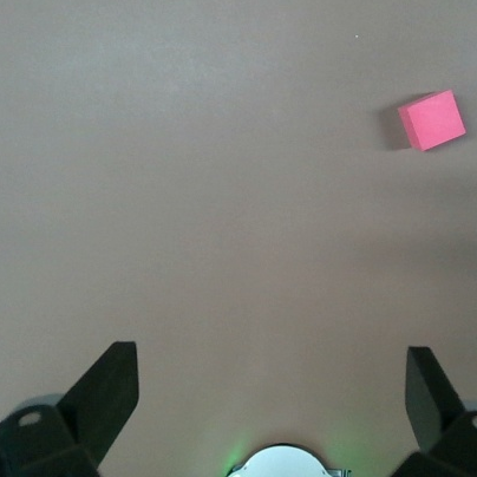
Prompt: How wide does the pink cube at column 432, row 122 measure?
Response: About 6.6 centimeters

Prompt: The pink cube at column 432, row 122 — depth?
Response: About 57.8 centimeters

